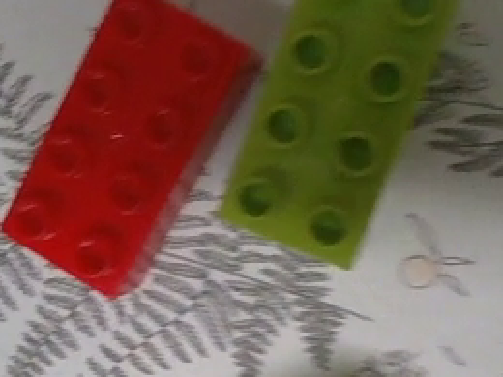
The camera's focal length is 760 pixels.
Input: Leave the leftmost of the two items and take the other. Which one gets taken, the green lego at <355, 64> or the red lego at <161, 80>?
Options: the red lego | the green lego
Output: the green lego
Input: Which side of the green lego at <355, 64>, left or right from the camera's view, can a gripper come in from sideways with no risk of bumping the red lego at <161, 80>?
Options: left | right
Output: right
